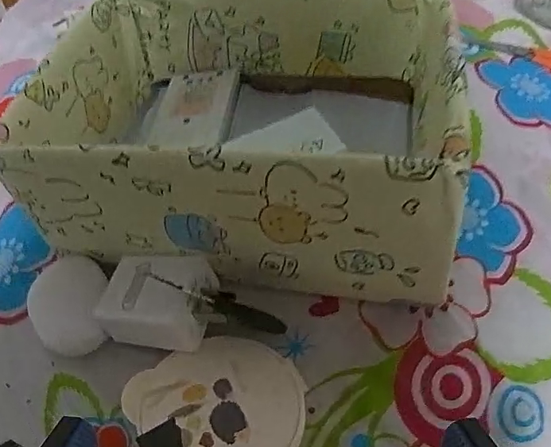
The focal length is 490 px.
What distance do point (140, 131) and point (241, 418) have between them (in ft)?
0.615

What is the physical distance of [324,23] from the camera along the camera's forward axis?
0.266 metres

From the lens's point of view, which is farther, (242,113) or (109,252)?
(242,113)

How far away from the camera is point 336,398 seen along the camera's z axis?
0.676 ft

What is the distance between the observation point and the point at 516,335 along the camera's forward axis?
0.214 meters

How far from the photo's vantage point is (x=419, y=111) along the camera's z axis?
0.243m

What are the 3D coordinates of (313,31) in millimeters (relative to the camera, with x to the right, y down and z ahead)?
(22, -114, 272)

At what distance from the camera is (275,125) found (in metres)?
0.261

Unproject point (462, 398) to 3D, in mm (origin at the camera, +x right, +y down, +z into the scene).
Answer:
(85, 77, 200)

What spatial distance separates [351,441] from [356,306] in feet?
0.217

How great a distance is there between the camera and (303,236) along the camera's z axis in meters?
0.185

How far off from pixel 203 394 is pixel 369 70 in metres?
0.209

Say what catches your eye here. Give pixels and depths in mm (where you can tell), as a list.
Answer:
- white round case [65,309]: 228 mm
- pale green printed storage box [239,210]: 180 mm
- white charger [153,300]: 211 mm
- cream round mirror [220,416]

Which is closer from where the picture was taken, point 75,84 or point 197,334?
point 197,334

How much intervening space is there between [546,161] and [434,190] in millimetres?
175

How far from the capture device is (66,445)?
0.091 m

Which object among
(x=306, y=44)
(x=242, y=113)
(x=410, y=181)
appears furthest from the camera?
(x=242, y=113)

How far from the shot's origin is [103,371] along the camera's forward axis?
0.728 ft
